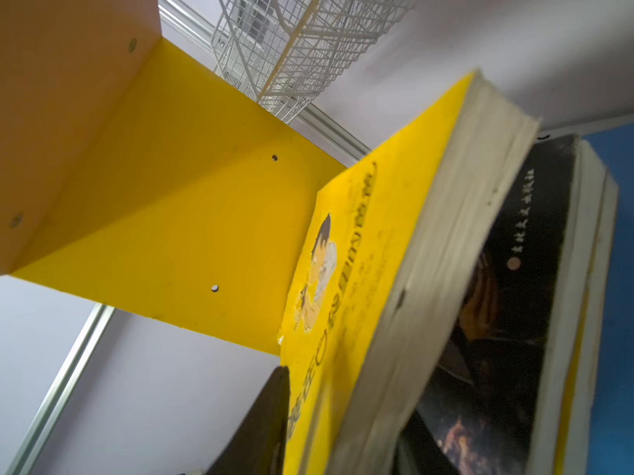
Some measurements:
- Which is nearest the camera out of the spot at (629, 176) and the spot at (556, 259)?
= spot at (556, 259)
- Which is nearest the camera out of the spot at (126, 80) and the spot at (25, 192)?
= spot at (25, 192)
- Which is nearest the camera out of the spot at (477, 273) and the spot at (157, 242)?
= spot at (477, 273)
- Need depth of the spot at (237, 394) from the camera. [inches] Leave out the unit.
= 24.0
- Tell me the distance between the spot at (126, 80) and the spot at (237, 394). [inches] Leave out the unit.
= 23.5
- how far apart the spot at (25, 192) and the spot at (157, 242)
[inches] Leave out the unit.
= 3.0
